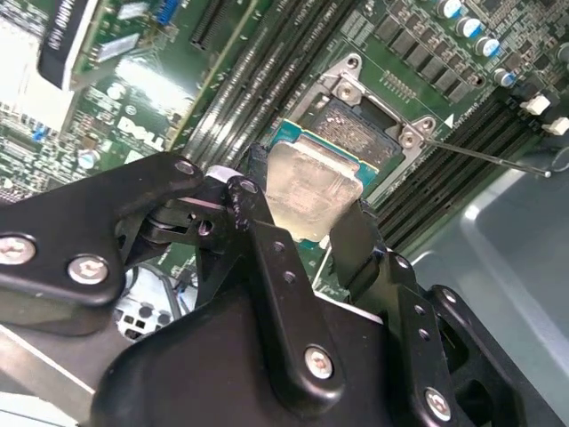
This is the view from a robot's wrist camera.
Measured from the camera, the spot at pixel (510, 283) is 182 millimetres away.
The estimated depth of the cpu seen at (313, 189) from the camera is 147 millimetres.
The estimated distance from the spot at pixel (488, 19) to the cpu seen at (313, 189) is 121 millimetres.
